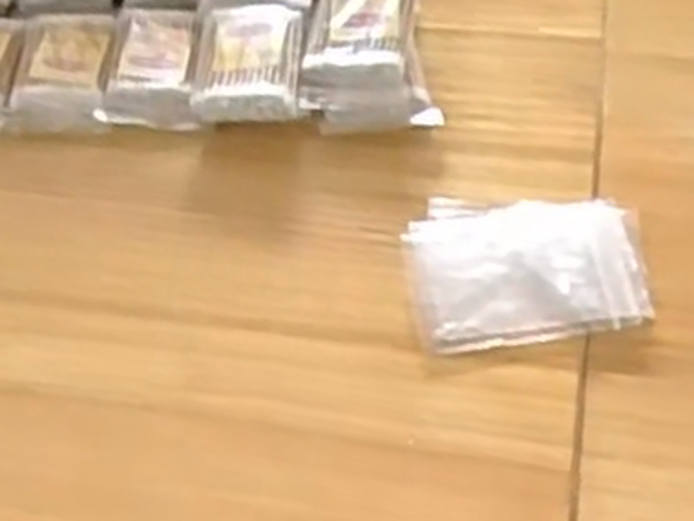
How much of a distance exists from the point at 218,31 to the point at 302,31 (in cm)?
4.8

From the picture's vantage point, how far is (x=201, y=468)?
1.901 ft

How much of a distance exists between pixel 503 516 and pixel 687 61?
313 millimetres

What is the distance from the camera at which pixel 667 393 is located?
604 millimetres

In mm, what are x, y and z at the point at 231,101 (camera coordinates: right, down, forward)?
(-63, -87, 686)

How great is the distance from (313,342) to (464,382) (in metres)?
0.075

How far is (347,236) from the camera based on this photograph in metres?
0.665

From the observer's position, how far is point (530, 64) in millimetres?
734

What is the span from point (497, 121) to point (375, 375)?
0.179 metres

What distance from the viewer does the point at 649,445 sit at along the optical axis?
590 mm

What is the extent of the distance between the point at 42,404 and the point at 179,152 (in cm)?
17.9

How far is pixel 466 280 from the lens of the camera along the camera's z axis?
0.631 metres

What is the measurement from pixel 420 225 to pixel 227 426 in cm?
14.2

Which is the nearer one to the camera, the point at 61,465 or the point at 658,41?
the point at 61,465

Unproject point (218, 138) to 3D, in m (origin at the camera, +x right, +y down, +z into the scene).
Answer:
(-0.074, -0.070, 0.717)

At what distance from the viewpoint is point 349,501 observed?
56.8 centimetres

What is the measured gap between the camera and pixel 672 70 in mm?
734

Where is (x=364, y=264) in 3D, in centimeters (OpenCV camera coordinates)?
(0.8, 0.1, 65.1)

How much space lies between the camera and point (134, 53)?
71.9 centimetres
